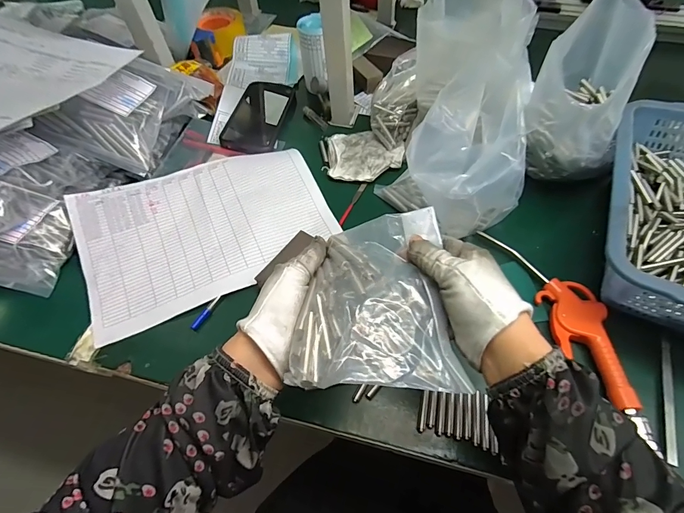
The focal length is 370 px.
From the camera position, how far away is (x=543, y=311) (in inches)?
15.26

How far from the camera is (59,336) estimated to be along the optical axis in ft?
1.652

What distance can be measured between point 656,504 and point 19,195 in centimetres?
63.2

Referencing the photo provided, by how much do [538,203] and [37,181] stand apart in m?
0.669

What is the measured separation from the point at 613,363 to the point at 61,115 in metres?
0.689

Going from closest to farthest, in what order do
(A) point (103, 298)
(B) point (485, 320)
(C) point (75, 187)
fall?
(B) point (485, 320)
(A) point (103, 298)
(C) point (75, 187)

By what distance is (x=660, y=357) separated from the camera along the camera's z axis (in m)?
0.348

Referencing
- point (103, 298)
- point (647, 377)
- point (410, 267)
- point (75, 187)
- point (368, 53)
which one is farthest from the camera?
point (368, 53)

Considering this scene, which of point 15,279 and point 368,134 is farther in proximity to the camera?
point 368,134

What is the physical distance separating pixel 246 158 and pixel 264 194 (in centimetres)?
7.7

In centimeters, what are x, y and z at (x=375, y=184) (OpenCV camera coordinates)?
(4.8, -10.1, 51.6)

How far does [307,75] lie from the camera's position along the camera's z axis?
2.080ft

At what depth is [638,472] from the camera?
0.192 meters

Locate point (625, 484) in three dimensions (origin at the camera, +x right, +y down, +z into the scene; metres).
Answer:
(0.157, 0.126, 0.190)

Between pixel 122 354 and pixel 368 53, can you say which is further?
pixel 368 53

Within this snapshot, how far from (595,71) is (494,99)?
0.204 metres

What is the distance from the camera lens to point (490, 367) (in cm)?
24.4

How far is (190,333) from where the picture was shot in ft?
1.334

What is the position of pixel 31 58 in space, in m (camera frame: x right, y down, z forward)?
(-0.427, -0.274, 0.546)

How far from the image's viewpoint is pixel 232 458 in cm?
27.4

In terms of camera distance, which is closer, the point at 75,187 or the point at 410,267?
the point at 410,267

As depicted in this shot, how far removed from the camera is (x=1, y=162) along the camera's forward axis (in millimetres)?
455

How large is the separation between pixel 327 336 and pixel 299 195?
0.272 metres
